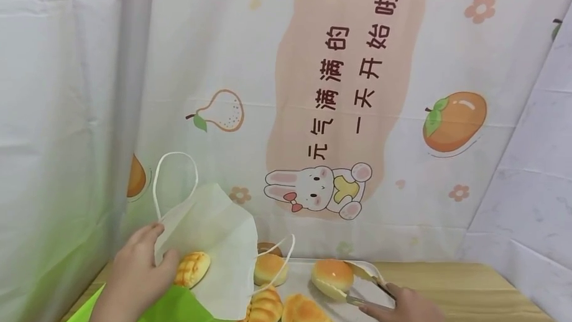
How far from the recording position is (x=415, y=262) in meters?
0.773

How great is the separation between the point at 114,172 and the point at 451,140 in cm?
74.4

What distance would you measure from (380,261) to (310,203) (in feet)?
0.924

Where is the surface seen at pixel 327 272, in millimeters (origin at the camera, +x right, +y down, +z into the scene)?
(91, 271, 611)

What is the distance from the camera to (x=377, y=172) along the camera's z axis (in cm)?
67.2

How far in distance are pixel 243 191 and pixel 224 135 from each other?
14.8cm

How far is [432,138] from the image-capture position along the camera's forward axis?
0.661 m

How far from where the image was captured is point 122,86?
1.862ft

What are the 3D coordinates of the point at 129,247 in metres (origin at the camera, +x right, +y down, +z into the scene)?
(-0.182, 0.111, 0.323)

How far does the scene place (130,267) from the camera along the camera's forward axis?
0.295 m

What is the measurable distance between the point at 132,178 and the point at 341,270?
504mm

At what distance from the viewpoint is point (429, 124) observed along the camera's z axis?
2.140 ft

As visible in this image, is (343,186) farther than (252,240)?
Yes

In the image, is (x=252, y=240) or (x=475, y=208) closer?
(x=252, y=240)

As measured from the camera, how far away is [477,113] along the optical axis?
64.4cm

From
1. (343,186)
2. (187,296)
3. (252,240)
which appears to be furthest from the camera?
(343,186)

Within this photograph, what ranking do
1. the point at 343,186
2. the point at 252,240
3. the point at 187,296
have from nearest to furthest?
1. the point at 187,296
2. the point at 252,240
3. the point at 343,186

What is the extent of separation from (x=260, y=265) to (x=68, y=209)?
390 mm

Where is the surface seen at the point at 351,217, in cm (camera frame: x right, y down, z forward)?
(16.1, 15.6, 69.9)

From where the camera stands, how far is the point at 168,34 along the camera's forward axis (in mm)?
537

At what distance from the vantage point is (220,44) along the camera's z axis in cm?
57.3

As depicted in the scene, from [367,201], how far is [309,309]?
1.010 feet
